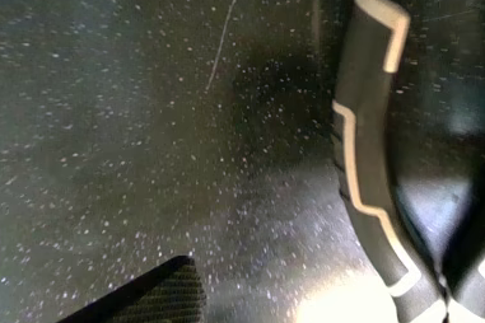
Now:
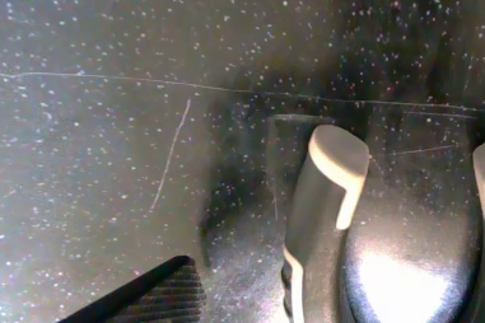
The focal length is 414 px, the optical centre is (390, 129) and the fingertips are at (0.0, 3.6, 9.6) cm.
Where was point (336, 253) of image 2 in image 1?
[385, 100]
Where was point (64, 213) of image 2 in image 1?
[126, 99]
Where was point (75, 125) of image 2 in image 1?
[137, 8]
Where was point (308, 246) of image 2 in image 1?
[359, 92]
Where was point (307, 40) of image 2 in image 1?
out of view
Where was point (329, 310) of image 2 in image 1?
[379, 161]
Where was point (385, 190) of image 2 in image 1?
[419, 57]
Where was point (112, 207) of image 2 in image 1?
[170, 91]
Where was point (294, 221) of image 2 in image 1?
[345, 73]
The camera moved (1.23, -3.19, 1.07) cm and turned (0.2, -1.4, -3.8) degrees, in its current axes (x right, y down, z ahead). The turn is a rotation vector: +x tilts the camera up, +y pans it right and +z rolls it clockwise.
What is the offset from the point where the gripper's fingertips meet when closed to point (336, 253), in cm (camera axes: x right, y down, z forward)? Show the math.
Match in image 1: (385, 100)
Lens distortion: small
Corrected for the turn = (385, 100) rotated by (-0.2, 1.4, 3.8) degrees = (397, 102)
Disparity in y = 102 - 253 = -151 px
Pixels from centre = 102 - 129 = -27 px
Depth = (focal length * move down - pixels from centre * move ahead) / disparity = (414 * (-3.19) - (-27) * 1.07) / (-151) = (-1320.66 - (-28.89)) / (-151) = -1291.77 / (-151) = 8.6 cm
Right of the camera = (x - centre x) * depth / focal length = (336 - 390) * 8.6 / 414 = -1.1 cm
Down from the camera = (y - centre y) * depth / focal length = (253 - 129) * 8.6 / 414 = 2.6 cm
From the fingertips = (right, down, depth) - fingertips = (-1.1, 2.6, 8.6) - (0.0, 3.6, 9.6) = (-1.1, -1.0, -1.0) cm
Is that point where the fingertips would close? maybe
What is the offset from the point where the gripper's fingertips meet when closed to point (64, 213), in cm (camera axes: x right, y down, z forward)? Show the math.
Match in image 1: (126, 99)
Lens distortion: small
Corrected for the turn = (126, 99) rotated by (-0.2, 1.4, 3.8) degrees = (143, 84)
Disparity in y = 84 - 213 = -129 px
Pixels from centre = 84 - 129 = -45 px
Depth = (focal length * move down - pixels from centre * move ahead) / disparity = (414 * (-3.19) - (-45) * 1.07) / (-129) = (-1320.66 - (-48.15)) / (-129) = -1272.51 / (-129) = 9.9 cm
Right of the camera = (x - centre x) * depth / focal length = (64 - 390) * 9.9 / 414 = -7.8 cm
Down from the camera = (y - centre y) * depth / focal length = (213 - 129) * 9.9 / 414 = 2.0 cm
From the fingertips = (right, down, depth) - fingertips = (-7.8, 2.0, 9.9) - (0.0, 3.6, 9.6) = (-7.8, -1.6, 0.3) cm
Is that point where the fingertips would close? no
